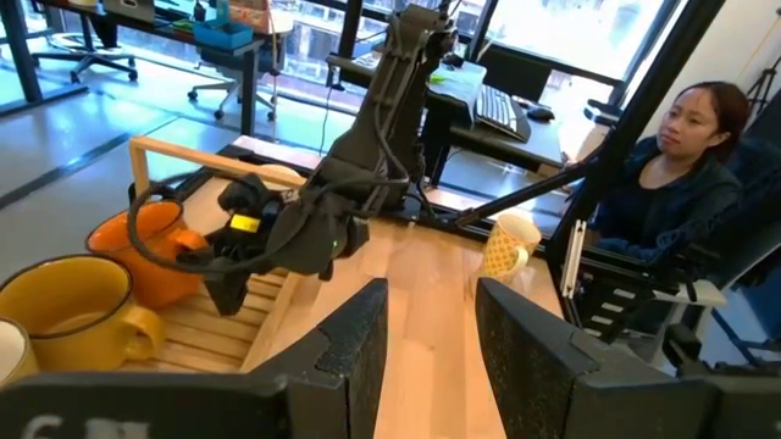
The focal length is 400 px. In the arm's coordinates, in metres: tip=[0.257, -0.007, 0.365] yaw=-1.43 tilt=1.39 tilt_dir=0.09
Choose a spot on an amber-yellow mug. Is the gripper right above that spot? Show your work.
Amber-yellow mug: pixel (93, 331)
Going straight down, the gripper lands: below the image
Error right in the image ~ -0.236 m
Error up in the image ~ 0.186 m
Image right, in the arm's axes = (cos(yaw), sin(yaw)) = (cos(-1.43), sin(-1.43)) = (0.140, -0.990)
Image up, in the arm's axes = (-sin(yaw), cos(yaw)) = (0.990, 0.140)
Move = error right * image right + error up * image up = -0.236 * (0.140, -0.990) + 0.186 * (0.990, 0.140) = (0.151, 0.260) m
Target = tip + move = (0.257, -0.007) + (0.151, 0.260) = (0.408, 0.253) m
Distance to move = sqrt(0.151**2 + 0.260**2) = 0.301 m
Lined up (within 0.02 m)? 0.301 >= 0.02, so no
